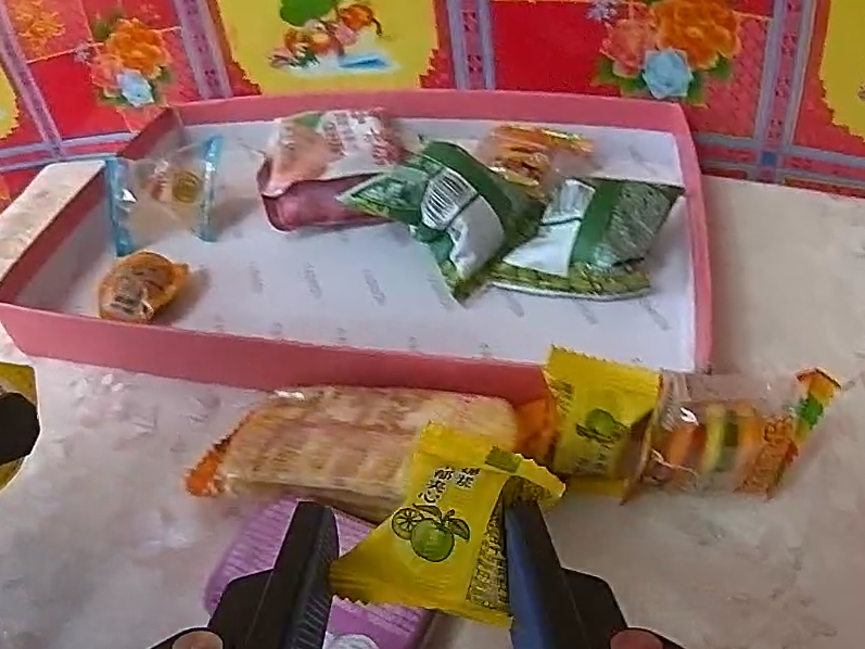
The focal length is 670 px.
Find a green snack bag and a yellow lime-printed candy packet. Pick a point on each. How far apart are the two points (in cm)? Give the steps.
Green snack bag: at (592, 244), depth ~ 22.5 cm
Yellow lime-printed candy packet: at (603, 401), depth ~ 16.7 cm
Offset in the image plane ~ 5.1 cm
Depth offset = 22.5 - 16.7 = 5.8 cm
Total distance = sqrt(offset in the image plane**2 + depth offset**2) = sqrt(5.1**2 + 5.8**2) = 7.7 cm
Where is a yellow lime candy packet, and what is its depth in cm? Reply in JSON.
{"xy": [434, 552], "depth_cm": 11.4}
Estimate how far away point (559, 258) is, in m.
0.23
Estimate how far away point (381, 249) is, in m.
0.28
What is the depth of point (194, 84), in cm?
34.2
